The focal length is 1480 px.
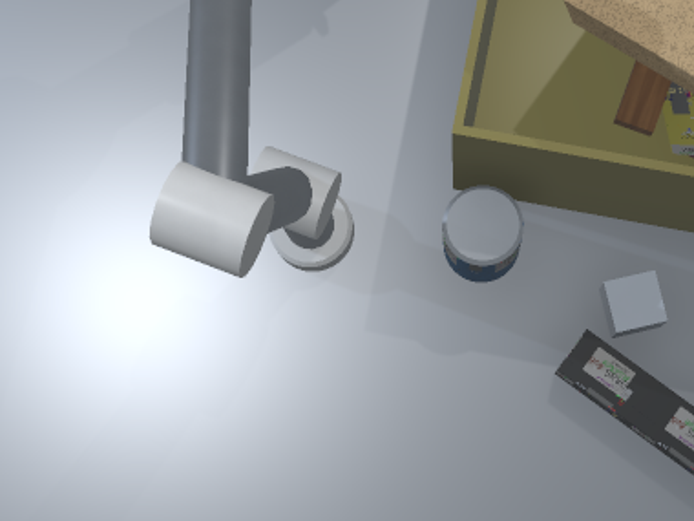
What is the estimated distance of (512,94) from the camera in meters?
1.47

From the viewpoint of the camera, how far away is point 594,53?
4.809ft

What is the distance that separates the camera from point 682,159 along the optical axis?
1.44m

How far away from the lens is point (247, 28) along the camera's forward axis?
1.12 metres

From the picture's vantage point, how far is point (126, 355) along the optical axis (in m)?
1.46

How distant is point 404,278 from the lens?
144.6 cm

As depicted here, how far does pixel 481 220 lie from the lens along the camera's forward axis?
133.8 centimetres

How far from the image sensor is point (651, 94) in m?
1.35
